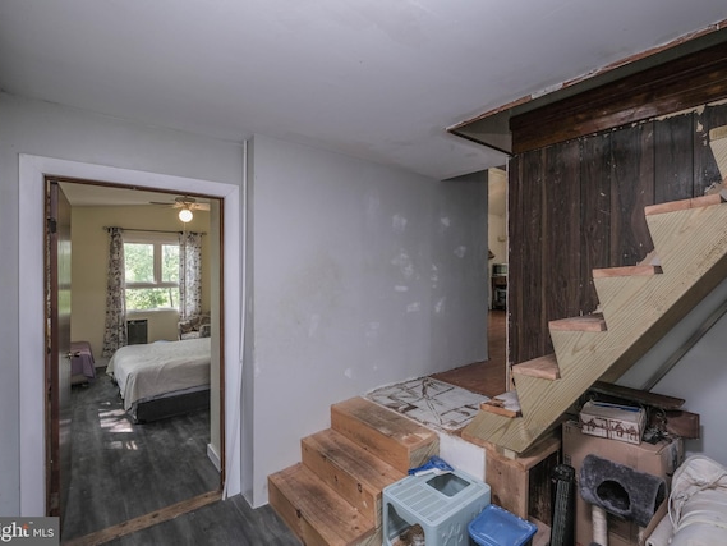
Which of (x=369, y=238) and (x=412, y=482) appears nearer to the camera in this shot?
(x=412, y=482)

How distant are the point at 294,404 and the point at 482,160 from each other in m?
2.28

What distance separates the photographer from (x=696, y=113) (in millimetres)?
1653

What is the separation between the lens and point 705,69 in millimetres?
1616

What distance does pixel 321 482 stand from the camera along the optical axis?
7.77 feet

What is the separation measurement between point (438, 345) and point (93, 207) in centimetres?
586

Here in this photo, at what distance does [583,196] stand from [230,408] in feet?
8.51

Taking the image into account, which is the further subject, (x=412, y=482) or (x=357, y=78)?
(x=412, y=482)

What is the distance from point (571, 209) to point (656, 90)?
0.67m

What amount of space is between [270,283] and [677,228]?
2086 mm

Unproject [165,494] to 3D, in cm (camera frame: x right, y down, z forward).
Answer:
(-135, 151, 257)

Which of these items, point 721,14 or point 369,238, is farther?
point 369,238

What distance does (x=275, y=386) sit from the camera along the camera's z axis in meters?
2.46

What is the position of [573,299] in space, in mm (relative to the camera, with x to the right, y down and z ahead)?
(1201, 153, 2049)

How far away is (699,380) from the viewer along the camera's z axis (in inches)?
69.3

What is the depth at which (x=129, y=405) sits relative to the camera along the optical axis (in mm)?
3760

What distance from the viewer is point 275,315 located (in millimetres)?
2455

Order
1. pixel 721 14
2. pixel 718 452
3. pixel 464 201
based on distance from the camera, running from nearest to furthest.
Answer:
pixel 721 14, pixel 718 452, pixel 464 201

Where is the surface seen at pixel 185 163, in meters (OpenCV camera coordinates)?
(-1.08, -0.67, 2.31)

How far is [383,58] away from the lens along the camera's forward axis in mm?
1496

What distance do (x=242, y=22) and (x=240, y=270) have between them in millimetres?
1546

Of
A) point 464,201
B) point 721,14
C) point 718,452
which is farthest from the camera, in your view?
point 464,201

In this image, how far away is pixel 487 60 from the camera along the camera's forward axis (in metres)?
1.51
